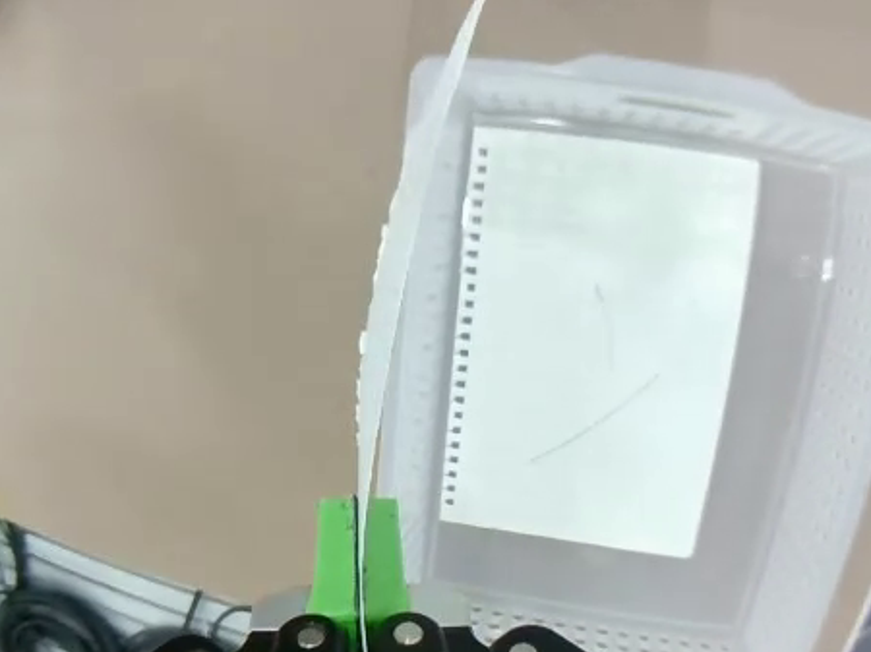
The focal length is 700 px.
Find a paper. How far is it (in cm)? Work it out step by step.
Location: (604, 246)
Edges: (455, 322), (732, 359)
Apparent size = sqrt((732 - 455)^2 + (359 - 322)^2) = 279 px
True size: about 14.0 cm
Distance from the camera = focal length * true size / apparent size = 700 * 14.0 / 279 = 35.1 cm
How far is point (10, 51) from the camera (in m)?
0.375
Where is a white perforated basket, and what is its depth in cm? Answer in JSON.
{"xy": [717, 627], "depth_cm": 36.1}
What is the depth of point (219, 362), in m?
0.392
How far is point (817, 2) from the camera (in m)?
0.272
